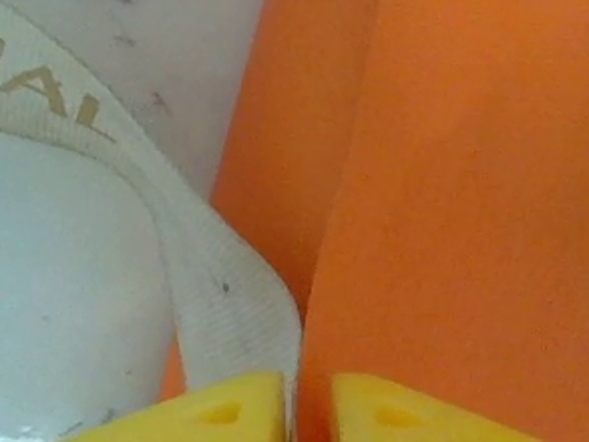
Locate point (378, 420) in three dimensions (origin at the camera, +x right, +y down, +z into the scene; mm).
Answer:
(9, 20, 81)

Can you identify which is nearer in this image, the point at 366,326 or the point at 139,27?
the point at 139,27

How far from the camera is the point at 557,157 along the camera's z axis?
13.3 cm

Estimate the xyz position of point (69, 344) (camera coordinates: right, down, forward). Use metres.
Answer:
(-0.035, 0.019, 0.123)

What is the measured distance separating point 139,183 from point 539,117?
0.216 feet

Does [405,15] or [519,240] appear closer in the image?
[405,15]

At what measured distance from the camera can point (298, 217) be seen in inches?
4.72

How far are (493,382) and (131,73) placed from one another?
84 millimetres

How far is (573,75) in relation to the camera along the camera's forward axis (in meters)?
0.13

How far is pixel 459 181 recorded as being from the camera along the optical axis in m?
0.13

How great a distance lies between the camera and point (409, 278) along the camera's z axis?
0.13 meters

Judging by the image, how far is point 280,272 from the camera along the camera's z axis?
12.1 cm

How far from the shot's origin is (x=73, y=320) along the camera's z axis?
4.80 inches

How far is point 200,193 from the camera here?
12.0 cm

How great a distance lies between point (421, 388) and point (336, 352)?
0.02m

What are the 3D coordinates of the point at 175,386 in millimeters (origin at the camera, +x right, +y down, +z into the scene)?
(-19, 26, 128)

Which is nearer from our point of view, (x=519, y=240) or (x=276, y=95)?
(x=276, y=95)

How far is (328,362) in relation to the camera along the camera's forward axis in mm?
131

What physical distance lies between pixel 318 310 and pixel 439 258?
0.02 meters

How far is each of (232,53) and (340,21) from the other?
17mm

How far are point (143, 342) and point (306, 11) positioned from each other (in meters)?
0.06
